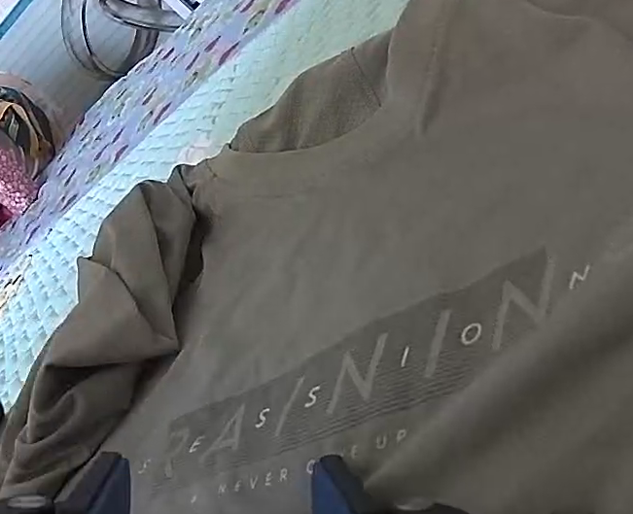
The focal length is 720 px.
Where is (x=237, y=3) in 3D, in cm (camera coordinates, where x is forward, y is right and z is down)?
(90.8, -9.7, -33.3)

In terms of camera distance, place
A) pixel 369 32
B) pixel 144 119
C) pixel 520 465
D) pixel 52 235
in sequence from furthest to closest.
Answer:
pixel 144 119 > pixel 52 235 > pixel 369 32 > pixel 520 465

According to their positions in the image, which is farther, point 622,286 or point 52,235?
point 52,235

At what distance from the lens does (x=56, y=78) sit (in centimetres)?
234.4

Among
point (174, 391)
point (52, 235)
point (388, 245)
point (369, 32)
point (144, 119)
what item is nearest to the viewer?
point (388, 245)

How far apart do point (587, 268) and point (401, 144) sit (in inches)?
3.49

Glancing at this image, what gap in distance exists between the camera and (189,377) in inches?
8.38

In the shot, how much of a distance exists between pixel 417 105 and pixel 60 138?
140.3 centimetres

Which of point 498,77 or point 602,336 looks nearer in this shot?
point 602,336

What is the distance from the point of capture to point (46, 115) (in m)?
1.467

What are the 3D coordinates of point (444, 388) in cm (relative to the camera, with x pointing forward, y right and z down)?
(13.9, 2.5, 2.5)

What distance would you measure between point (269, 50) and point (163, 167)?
0.121 m

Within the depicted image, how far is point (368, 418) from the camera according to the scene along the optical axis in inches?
5.87

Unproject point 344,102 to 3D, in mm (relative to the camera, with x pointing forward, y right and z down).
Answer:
(265, 11, -57)

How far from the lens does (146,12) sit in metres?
2.182

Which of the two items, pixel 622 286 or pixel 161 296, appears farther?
pixel 161 296

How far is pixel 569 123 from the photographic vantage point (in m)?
0.160

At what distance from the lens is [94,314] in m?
0.240

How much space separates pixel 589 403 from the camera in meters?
0.120

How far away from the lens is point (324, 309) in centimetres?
18.6

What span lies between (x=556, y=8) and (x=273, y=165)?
0.127 meters

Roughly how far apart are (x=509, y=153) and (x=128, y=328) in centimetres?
13.2

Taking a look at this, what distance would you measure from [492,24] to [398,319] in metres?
0.094
